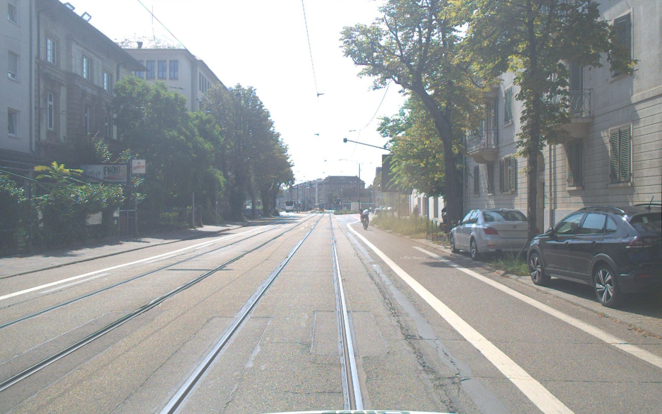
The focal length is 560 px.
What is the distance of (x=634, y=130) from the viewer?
56.4 feet

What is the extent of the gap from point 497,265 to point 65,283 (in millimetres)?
10142

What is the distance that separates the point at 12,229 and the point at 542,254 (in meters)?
18.2

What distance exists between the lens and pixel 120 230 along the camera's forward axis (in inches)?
1119

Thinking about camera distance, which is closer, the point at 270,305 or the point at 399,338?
the point at 399,338

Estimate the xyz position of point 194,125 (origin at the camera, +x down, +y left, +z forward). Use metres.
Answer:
(-5.36, 10.20, 39.98)

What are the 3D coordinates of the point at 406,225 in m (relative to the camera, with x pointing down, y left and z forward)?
(1.22, -4.14, 32.87)

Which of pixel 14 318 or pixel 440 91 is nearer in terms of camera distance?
pixel 14 318

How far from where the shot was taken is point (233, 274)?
12.9 metres

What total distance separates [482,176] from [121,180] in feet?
68.5

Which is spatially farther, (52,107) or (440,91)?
(52,107)

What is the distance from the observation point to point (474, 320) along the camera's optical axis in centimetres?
778

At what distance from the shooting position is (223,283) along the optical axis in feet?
37.3

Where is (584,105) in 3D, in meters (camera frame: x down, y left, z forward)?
(-3.44, -9.15, 20.52)

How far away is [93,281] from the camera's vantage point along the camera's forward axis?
1188cm

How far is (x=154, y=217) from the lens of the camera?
115 ft

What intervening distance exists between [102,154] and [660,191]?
2694 cm

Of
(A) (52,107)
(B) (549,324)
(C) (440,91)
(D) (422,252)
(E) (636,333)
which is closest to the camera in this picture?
(E) (636,333)

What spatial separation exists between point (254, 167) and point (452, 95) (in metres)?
45.5

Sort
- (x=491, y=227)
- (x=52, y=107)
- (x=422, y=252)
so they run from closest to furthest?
1. (x=491, y=227)
2. (x=422, y=252)
3. (x=52, y=107)

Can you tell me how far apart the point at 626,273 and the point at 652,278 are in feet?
1.21

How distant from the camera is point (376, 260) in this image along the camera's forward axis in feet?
52.0

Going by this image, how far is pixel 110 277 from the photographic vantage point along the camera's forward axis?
41.2 ft
